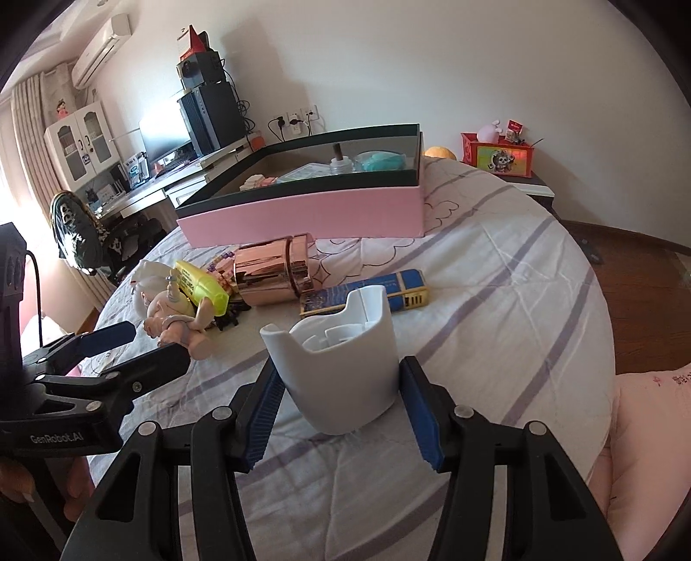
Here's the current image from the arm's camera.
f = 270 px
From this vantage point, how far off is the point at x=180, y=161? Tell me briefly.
Around 130.3 centimeters.
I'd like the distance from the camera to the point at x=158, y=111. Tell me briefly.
It's 106.7 centimeters away.
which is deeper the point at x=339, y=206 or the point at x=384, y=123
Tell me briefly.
It would be the point at x=384, y=123.
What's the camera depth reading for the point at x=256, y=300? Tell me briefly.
18.0 centimeters from the camera.
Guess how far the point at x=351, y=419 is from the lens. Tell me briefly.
10.0 centimeters.
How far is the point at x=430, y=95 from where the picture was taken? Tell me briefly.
The point at x=430, y=95 sits about 97.5 centimeters away.
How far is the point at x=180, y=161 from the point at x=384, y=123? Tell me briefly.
124.4 centimeters
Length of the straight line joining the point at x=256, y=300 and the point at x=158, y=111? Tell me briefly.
Straight line: 181.9 centimeters.
